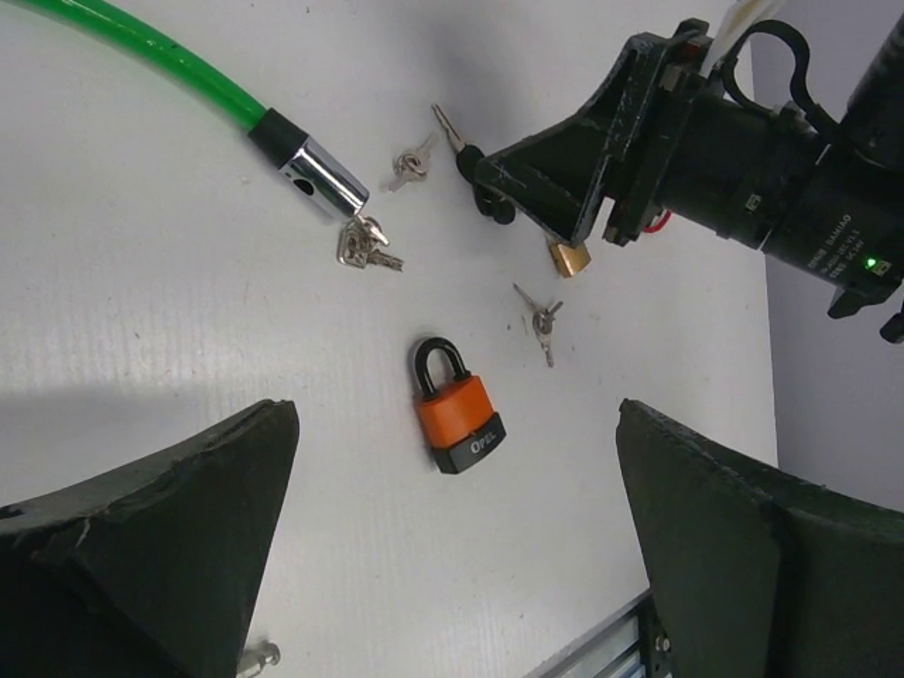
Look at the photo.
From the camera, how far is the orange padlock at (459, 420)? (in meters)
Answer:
I'd say 0.303 meters.
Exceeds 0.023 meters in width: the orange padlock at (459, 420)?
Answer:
Yes.
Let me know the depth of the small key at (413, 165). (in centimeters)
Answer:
31.0 centimeters or so.
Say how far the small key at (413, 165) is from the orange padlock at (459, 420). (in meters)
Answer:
Looks like 0.144 meters.
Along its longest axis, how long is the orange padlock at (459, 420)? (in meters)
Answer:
That's around 0.071 meters.
